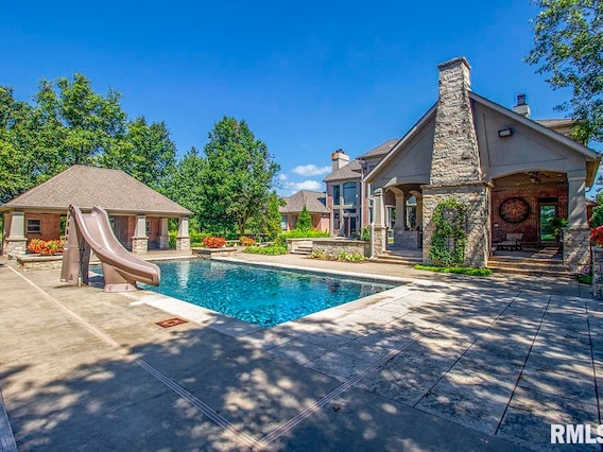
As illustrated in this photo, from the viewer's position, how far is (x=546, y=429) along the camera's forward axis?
2769 millimetres

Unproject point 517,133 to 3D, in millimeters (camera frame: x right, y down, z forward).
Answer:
(8545, -3685, 12226)

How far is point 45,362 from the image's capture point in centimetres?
396

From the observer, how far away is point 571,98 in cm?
1293

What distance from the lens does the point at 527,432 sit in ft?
8.92

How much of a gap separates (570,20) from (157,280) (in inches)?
678

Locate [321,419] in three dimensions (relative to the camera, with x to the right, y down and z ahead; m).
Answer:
(0.18, 1.81, 2.83)

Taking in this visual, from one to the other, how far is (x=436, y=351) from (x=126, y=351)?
4.54 m

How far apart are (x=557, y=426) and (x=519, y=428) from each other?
14.4 inches

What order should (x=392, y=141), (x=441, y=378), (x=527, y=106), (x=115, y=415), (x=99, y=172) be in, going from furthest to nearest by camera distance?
1. (x=392, y=141)
2. (x=99, y=172)
3. (x=527, y=106)
4. (x=441, y=378)
5. (x=115, y=415)

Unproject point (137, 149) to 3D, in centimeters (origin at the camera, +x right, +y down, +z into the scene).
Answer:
(-1894, -887, 3424)

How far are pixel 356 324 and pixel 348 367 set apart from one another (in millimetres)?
1910

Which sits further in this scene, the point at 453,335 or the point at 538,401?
the point at 453,335

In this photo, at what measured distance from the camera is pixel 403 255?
50.4 ft

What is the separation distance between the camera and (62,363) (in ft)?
12.9

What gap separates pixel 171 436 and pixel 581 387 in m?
4.38

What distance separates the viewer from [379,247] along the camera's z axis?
15.8 m

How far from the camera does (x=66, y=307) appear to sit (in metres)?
6.82

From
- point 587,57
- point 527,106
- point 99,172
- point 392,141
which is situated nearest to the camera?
point 587,57

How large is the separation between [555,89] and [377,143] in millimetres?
16313

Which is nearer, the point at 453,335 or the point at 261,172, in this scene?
the point at 453,335

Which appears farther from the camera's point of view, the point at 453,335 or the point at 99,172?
the point at 99,172

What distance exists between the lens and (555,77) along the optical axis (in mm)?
12839
